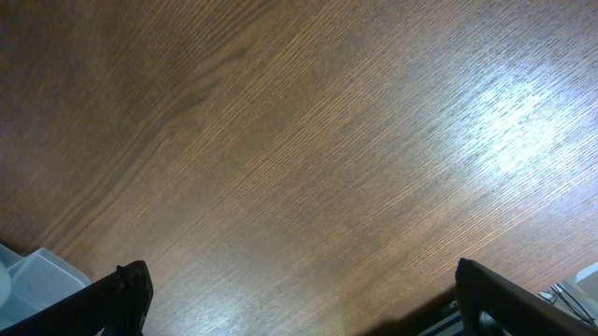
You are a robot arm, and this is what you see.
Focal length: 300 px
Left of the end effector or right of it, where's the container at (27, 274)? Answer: Left
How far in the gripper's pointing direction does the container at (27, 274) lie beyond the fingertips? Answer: 6.3 in
